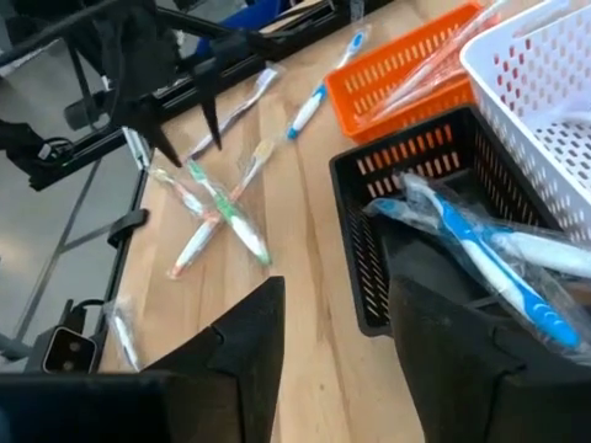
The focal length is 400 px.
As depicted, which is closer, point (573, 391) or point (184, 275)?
point (573, 391)

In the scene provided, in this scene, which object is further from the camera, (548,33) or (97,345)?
(97,345)

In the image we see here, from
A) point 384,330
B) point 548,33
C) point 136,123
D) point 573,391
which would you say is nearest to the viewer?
point 573,391

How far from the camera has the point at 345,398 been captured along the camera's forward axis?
0.247 metres

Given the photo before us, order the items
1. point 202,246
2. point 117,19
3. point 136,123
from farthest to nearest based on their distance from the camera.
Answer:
point 202,246 → point 136,123 → point 117,19

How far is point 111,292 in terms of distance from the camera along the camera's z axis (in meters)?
0.433

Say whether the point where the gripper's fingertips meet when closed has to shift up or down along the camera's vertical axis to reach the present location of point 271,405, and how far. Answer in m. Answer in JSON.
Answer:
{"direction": "down", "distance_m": 0.020}

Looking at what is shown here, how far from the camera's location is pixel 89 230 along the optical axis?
7.605 feet

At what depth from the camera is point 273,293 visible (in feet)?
0.298

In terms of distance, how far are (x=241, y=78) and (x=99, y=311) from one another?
39.4 cm

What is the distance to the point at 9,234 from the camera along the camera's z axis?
2.833 metres

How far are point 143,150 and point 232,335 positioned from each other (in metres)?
0.576

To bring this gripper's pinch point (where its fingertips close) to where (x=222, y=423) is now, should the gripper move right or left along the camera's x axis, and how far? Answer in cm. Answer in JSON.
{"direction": "left", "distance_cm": 2.0}

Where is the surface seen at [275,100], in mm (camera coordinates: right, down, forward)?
(-27, -162, 531)

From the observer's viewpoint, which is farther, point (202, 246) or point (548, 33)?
point (202, 246)

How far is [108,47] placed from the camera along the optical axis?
0.992 feet

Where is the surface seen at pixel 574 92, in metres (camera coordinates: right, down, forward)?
(0.212, -0.098, 0.299)

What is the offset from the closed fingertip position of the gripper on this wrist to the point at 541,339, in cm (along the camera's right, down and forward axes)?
(8.8, 2.9, 4.9)

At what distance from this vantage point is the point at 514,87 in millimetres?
295

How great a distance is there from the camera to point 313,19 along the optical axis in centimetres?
59.9

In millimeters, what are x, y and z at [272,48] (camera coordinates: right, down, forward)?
(-34, -257, 591)

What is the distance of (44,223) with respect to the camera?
2682mm

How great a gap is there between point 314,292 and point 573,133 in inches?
8.81

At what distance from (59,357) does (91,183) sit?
2714mm

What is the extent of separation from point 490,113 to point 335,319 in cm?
17.1

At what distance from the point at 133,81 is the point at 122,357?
0.788ft

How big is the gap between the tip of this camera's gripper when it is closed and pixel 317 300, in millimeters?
198
